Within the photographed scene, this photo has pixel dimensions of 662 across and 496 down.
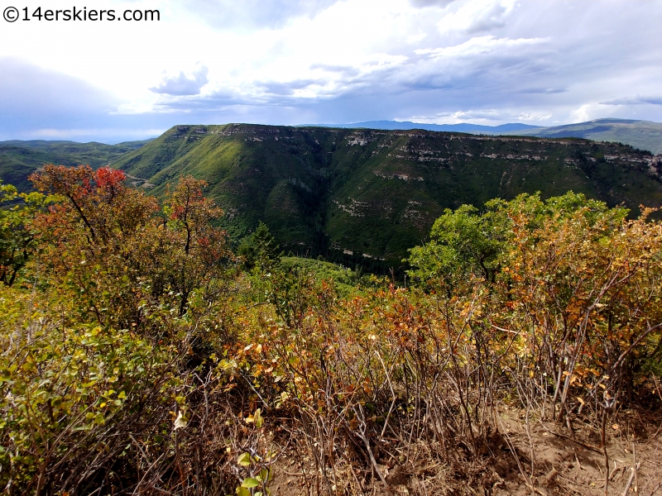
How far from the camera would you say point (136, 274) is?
10289mm

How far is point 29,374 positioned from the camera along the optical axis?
137 inches

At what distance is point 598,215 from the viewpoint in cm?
1216

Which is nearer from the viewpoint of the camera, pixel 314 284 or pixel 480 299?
pixel 480 299

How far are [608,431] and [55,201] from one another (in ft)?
66.9

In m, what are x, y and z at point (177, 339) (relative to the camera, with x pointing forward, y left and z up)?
(5.42, 2.77, -1.65)

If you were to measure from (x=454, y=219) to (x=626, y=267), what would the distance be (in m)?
13.6

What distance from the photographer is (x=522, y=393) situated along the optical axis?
19.8ft

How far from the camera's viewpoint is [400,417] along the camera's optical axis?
5387 millimetres

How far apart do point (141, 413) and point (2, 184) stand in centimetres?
1537

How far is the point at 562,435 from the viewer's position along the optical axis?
15.9ft

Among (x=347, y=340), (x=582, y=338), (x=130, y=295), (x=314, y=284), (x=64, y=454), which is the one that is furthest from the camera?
(x=314, y=284)

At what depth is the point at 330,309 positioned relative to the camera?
9.36 meters

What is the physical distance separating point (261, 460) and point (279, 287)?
6.82 m

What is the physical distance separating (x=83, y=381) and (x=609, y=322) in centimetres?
803

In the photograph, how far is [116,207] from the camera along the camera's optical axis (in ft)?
52.0

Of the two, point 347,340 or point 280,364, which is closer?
point 280,364

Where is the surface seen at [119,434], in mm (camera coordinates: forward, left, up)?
(3422, 2411, -2128)

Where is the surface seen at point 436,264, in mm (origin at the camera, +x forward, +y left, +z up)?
(18828, -6621, -1065)

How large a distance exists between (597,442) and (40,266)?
15582 millimetres

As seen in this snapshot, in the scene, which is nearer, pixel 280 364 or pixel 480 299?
pixel 280 364

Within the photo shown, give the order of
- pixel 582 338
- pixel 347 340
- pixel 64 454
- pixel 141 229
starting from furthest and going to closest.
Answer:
pixel 141 229 → pixel 347 340 → pixel 582 338 → pixel 64 454

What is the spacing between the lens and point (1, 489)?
2.77 metres
